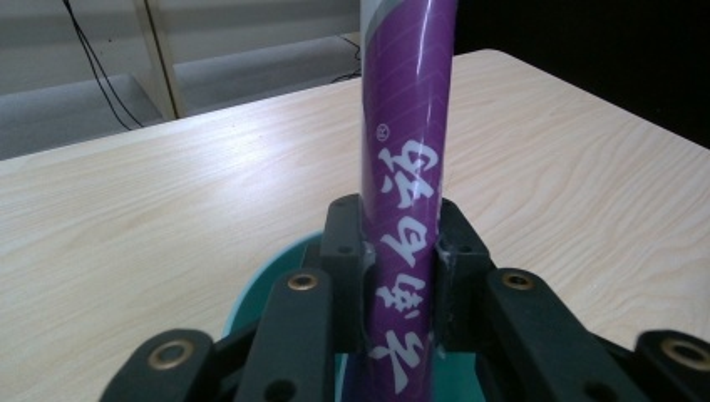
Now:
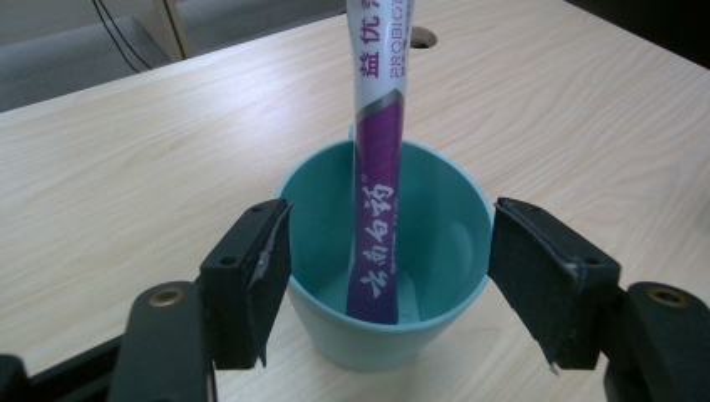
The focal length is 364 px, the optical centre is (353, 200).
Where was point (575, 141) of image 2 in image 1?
[593, 228]
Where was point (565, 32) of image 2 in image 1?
[564, 109]
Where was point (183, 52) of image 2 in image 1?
[175, 110]
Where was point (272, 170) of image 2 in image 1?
[246, 256]
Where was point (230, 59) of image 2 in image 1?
[212, 124]
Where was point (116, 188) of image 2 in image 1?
[47, 277]
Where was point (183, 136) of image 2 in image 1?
[145, 211]
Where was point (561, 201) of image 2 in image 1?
[590, 303]
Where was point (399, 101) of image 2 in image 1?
moved
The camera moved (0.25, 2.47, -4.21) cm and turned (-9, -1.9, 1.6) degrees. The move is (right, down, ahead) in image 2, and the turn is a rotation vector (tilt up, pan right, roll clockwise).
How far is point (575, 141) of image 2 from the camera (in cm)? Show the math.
Match in image 1: (593, 228)
Lens distortion: small
Corrected for the turn = (593, 228) rotated by (9, 1.9, -1.6) degrees = (611, 164)
Shift in x = 611 − 575 = 36 px
Pixels from centre = 611 − 353 = 258 px
Depth = (focal length × move right − pixels from centre × move ahead) / shift = (364 × 0.25 − 258 × (-4.21)) / 36 = (91 − (-1086.18)) / 36 = 1177.18 / 36 = 32.7 cm
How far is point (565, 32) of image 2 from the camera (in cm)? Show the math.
Match in image 1: (564, 109)
Lens distortion: small
Corrected for the turn = (564, 109) rotated by (9, 1.9, -1.6) degrees = (589, 36)
Shift in x = 589 − 565 = 24 px
Pixels from centre = 589 − 353 = 236 px
Depth = (focal length × move right − pixels from centre × move ahead) / shift = (364 × 0.25 − 236 × (-4.21)) / 24 = (91 − (-993.56)) / 24 = 1084.56 / 24 = 45.2 cm
